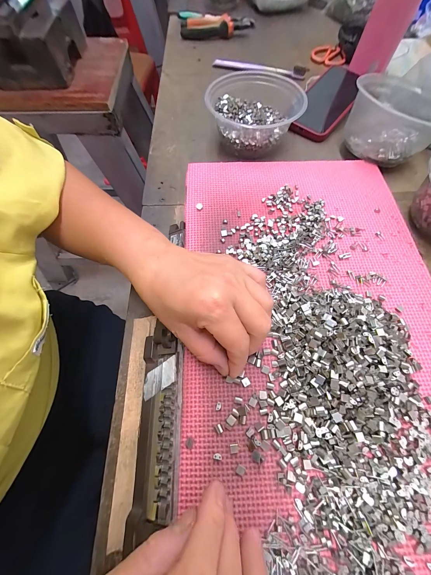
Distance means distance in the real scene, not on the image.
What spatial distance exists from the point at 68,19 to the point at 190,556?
93.6 cm

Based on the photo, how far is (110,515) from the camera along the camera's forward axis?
17.4 centimetres

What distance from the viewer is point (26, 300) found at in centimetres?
19.2

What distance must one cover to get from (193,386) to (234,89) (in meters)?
0.419

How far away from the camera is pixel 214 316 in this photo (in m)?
0.154

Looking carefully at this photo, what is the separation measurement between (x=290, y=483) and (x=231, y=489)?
44 millimetres

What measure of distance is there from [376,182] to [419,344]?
0.217 m

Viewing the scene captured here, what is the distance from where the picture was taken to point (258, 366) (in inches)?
8.13

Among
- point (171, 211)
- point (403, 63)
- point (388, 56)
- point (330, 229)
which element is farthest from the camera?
point (403, 63)

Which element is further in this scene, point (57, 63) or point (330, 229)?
point (57, 63)

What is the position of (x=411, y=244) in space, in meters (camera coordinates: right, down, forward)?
(0.230, -0.050, 0.265)

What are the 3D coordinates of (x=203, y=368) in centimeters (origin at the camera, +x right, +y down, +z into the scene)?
(-1.1, 7.4, 20.6)

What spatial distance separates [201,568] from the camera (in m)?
0.107

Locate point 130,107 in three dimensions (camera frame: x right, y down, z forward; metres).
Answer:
(-0.272, -0.576, 0.721)

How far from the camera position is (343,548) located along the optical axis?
15.5 centimetres

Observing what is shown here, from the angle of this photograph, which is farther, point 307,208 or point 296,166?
point 296,166

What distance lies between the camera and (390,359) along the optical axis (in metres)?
0.196

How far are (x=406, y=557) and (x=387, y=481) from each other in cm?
4.2

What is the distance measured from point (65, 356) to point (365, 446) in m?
0.433

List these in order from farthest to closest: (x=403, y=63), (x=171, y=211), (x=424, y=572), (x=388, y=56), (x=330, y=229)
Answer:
1. (x=403, y=63)
2. (x=388, y=56)
3. (x=171, y=211)
4. (x=330, y=229)
5. (x=424, y=572)

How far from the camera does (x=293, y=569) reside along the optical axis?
0.150m

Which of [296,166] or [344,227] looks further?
[296,166]

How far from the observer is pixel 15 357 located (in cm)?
17.7
